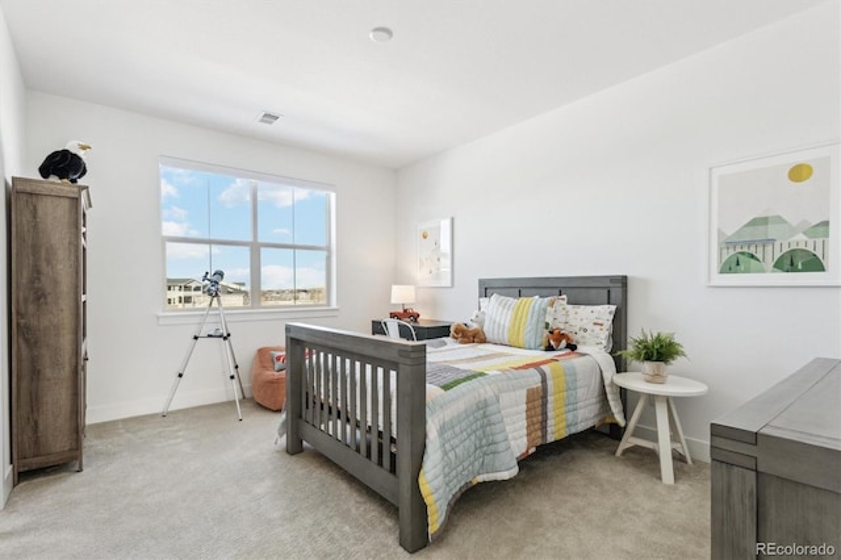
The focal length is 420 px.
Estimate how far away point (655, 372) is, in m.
2.426
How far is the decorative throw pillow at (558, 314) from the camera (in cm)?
318.2
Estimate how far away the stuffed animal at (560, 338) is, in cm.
295.1
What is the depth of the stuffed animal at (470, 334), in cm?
337.5
